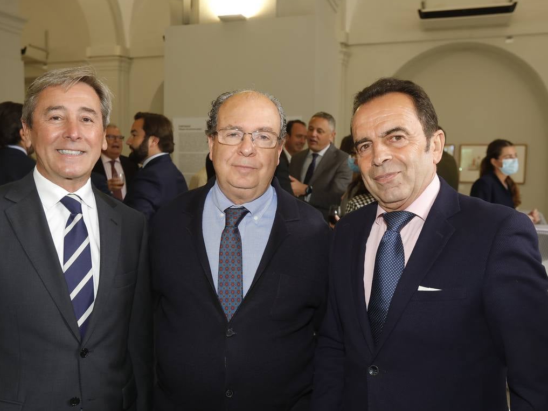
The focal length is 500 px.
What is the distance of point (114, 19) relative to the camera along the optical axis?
35.9ft

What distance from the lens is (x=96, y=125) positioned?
168 centimetres

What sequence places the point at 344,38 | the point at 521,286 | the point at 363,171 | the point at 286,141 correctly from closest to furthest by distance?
the point at 521,286, the point at 363,171, the point at 286,141, the point at 344,38

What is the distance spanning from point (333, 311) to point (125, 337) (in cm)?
73

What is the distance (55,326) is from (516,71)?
430 inches

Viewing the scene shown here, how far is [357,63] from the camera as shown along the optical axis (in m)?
10.4

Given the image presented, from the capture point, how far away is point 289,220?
6.17ft

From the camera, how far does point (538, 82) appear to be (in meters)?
10.1

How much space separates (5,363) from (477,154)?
34.5ft

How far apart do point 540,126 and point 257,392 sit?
1035 cm

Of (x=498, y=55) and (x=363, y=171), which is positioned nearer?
(x=363, y=171)

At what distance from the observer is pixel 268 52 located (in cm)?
617

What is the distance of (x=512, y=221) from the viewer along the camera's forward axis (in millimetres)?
1463

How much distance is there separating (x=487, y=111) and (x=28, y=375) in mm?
10779

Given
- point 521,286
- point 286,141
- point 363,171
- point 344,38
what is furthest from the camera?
point 344,38

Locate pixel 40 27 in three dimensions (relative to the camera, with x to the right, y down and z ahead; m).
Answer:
(-6.11, -4.65, 12.90)

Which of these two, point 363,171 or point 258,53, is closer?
point 363,171

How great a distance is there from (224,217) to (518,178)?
32.9 feet

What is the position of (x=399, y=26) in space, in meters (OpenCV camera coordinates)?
(2.51, -3.59, 10.29)

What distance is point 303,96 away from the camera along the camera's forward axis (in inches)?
242

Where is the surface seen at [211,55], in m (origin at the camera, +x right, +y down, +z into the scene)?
(-0.80, -1.92, 6.40)

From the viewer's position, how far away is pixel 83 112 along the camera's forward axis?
1642 mm

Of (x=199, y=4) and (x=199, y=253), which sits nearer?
(x=199, y=253)
